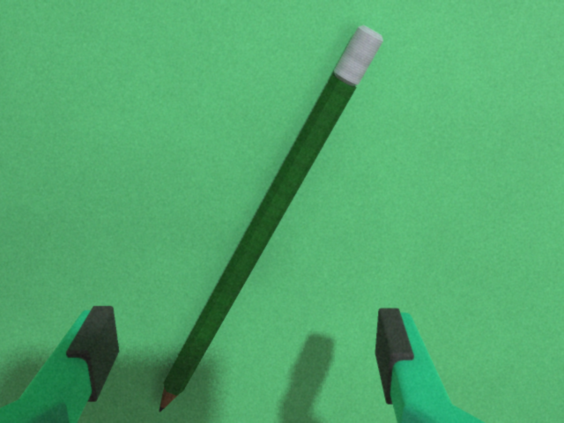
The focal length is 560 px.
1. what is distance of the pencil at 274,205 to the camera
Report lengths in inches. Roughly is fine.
Approximately 6 inches.
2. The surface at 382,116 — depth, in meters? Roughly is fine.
0.15 meters from the camera.
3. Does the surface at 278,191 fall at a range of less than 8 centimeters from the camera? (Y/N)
N
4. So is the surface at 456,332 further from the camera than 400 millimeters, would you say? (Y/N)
N
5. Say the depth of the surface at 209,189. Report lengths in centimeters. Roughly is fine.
Approximately 16 centimeters.
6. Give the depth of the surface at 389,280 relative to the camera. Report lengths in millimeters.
Somewhere near 175 millimeters.
